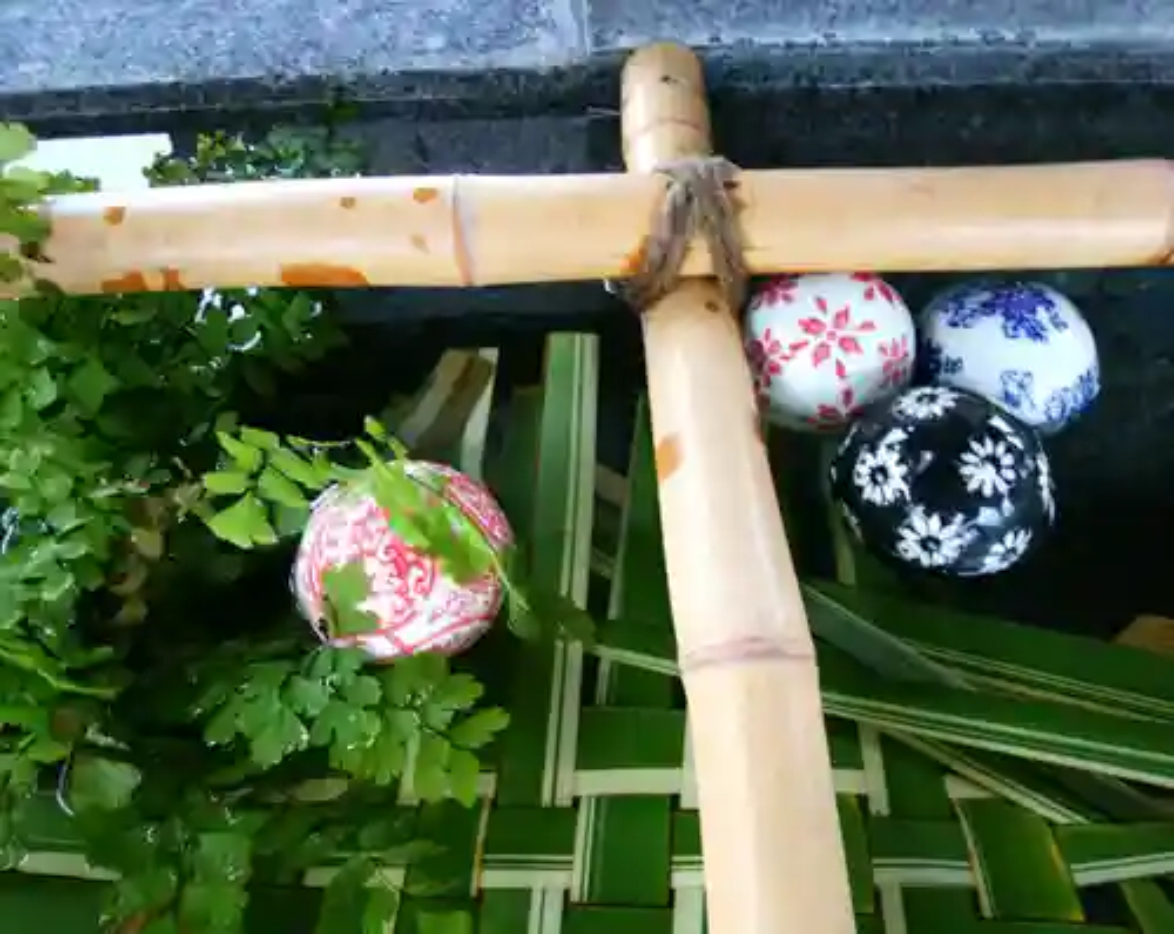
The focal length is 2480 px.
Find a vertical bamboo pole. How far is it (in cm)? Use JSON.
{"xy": [736, 580], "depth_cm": 81.8}
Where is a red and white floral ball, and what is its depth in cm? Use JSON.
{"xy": [400, 571], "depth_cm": 86.5}
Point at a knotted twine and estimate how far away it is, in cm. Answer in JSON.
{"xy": [691, 221], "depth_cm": 89.1}
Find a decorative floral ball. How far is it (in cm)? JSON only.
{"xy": [945, 482], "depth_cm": 90.1}
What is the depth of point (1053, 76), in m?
0.973
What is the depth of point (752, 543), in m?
0.829
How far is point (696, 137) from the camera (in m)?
0.941
